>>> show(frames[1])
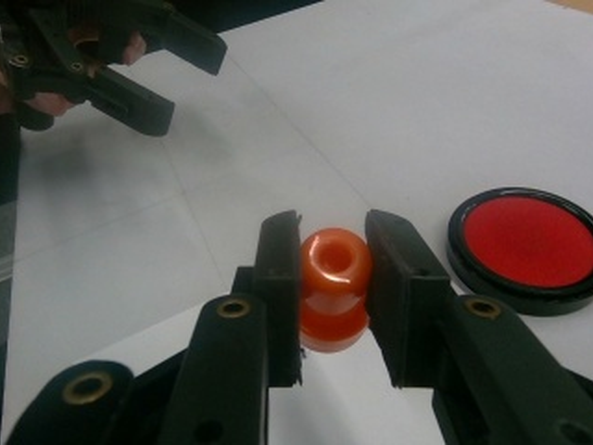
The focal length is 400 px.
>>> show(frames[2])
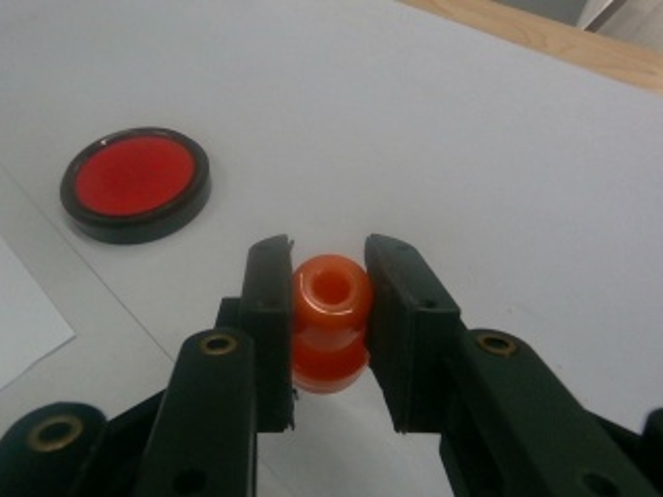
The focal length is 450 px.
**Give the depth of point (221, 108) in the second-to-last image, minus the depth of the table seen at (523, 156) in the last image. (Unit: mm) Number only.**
91

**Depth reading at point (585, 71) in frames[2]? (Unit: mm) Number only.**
295

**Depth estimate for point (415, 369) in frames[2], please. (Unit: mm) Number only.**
76

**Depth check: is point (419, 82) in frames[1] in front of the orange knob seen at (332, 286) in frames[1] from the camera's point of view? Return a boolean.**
False

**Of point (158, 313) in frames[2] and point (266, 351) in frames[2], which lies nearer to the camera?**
point (266, 351) in frames[2]

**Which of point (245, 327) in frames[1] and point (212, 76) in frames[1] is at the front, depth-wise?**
point (245, 327) in frames[1]

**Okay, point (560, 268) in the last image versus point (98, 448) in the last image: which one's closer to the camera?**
point (98, 448) in the last image

